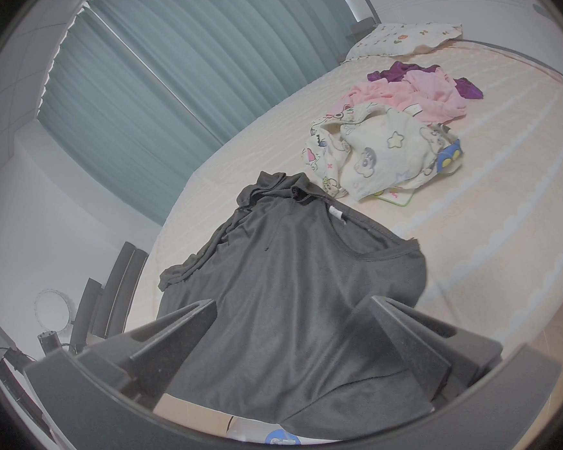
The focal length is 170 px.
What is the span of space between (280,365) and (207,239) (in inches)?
14.11

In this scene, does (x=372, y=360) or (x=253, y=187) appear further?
(x=253, y=187)

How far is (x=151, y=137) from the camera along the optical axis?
132.6cm

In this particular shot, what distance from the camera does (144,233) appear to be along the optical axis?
1961mm

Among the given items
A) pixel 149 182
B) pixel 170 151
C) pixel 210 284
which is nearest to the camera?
pixel 210 284

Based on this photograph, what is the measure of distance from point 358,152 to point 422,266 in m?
0.159

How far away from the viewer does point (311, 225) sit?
24.2 centimetres

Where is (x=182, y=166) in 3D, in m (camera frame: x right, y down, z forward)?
(-1.112, -0.639, 1.638)

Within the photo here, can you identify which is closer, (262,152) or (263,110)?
(262,152)

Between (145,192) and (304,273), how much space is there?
2454mm

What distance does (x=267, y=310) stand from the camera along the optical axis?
0.676 feet

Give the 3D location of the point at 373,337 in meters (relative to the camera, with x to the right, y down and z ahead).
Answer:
(0.081, 0.102, 0.121)

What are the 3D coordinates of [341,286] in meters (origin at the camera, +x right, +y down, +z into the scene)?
(0.065, 0.068, 0.170)

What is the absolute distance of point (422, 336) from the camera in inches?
1.83

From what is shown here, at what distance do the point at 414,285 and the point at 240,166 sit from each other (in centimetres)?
62.0

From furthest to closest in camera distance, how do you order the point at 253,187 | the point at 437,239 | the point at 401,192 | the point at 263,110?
the point at 263,110, the point at 253,187, the point at 401,192, the point at 437,239

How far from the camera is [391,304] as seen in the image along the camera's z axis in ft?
0.251

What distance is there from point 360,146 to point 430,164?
0.090 m

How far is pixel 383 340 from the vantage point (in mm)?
114

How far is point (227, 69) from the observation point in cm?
101.7

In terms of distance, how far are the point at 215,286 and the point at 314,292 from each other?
0.656 feet

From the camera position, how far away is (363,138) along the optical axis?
0.185 m

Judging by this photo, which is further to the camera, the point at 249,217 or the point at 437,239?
the point at 249,217
